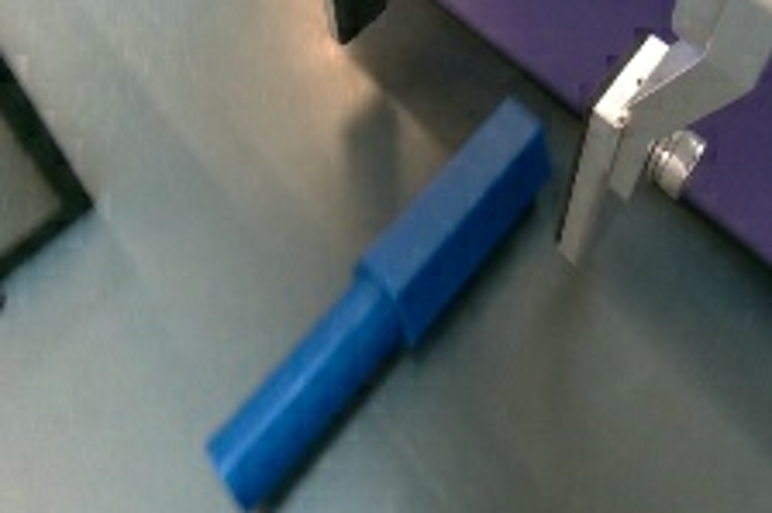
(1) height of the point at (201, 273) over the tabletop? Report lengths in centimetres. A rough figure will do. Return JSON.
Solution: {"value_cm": 0}
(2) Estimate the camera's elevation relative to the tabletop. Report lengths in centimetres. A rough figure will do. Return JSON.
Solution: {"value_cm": 13}
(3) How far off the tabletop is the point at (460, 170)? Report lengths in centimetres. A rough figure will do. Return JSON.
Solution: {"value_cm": 2}
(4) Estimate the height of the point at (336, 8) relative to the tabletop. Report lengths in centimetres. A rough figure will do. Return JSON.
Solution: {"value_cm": 2}
